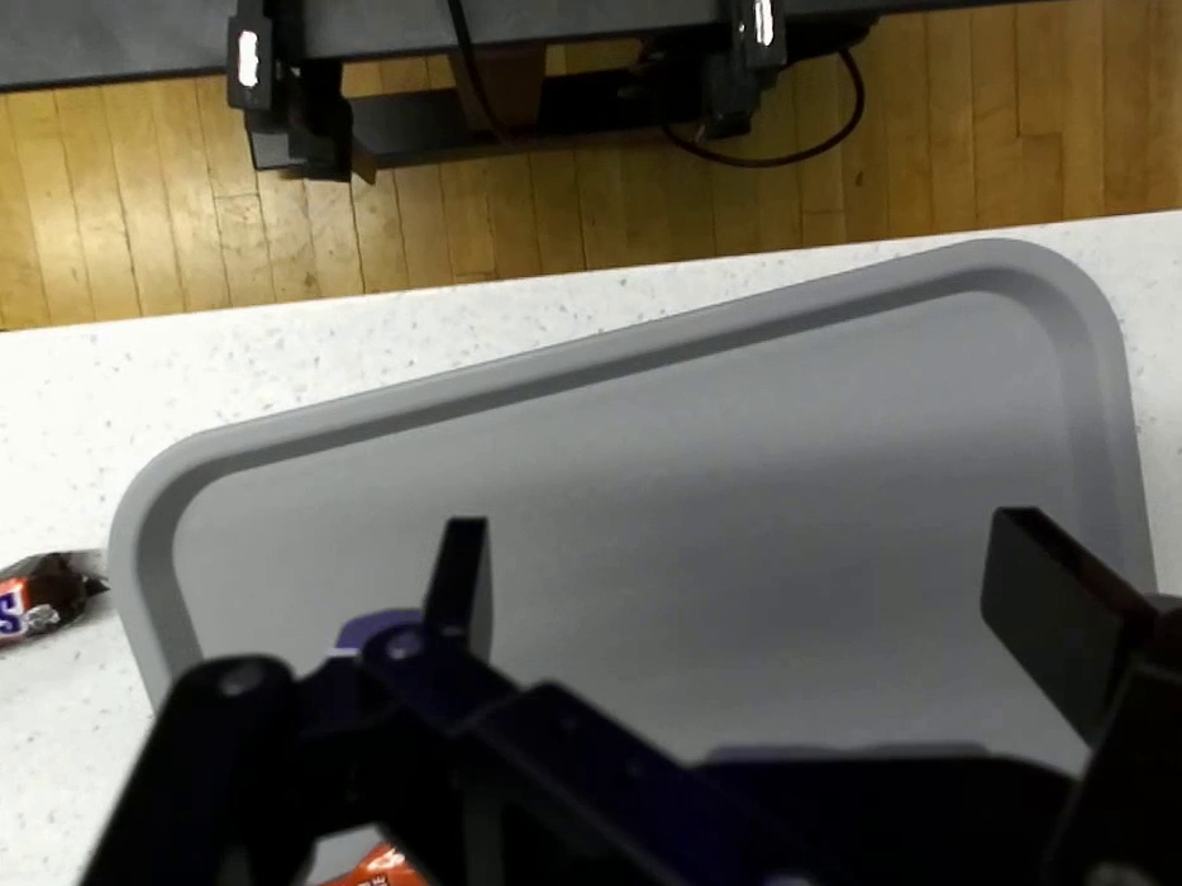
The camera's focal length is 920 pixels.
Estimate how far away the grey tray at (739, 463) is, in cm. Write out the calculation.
True size ≈ 40.3 cm
Opposite edges: (133, 483), (1143, 506)
Apparent size = √((1143 − 133)² + (506 − 483)²) = 1010 px
Distance = focal length × true size / apparent size = 920 × 40.3 / 1010 = 36.7 cm
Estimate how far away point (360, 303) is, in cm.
36.9
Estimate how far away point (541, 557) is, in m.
0.387
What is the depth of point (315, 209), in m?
1.224
